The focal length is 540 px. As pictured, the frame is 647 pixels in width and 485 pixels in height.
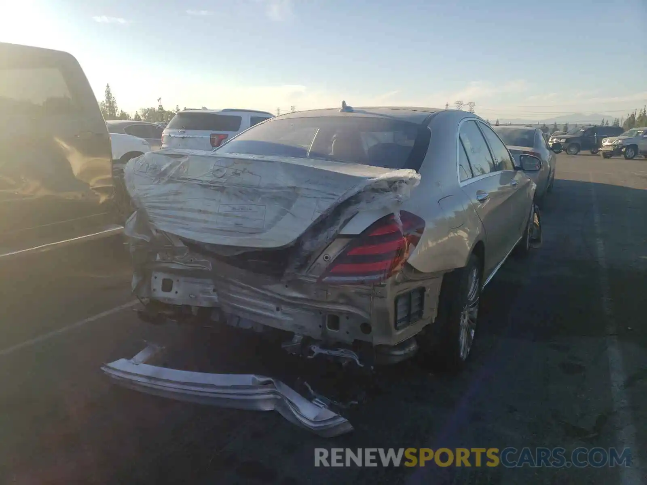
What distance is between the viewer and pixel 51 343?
13.7 ft

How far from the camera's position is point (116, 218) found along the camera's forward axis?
18.3 ft

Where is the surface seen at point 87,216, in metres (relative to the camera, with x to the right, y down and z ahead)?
(-2.31, -0.25, 5.28)

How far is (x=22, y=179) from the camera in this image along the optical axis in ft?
14.9

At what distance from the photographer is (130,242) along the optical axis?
3.45m

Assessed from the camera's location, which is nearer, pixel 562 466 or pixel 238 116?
pixel 562 466

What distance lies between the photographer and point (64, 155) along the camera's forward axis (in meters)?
4.89

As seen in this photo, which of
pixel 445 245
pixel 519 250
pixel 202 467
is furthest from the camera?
pixel 519 250

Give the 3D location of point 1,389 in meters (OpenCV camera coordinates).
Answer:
(-2.05, 0.93, 3.44)

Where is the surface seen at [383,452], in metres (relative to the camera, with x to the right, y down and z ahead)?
(0.32, 1.13, 2.90)

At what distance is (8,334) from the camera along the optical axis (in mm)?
4332

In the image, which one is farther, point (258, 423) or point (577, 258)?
point (577, 258)

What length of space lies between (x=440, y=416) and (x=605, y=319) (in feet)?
8.51

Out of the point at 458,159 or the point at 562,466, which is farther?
the point at 458,159

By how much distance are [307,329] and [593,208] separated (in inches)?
422

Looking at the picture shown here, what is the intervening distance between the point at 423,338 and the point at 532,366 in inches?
46.1

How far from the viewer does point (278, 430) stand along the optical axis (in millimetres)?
3064

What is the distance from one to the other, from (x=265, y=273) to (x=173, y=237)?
0.64 metres

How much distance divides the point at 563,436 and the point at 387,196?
1.73 m

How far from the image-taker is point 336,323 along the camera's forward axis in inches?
114

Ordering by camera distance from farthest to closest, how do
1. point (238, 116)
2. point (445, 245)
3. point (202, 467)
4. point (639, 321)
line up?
point (238, 116) → point (639, 321) → point (445, 245) → point (202, 467)

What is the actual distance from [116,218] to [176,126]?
7365 millimetres

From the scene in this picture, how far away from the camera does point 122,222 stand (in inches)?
223
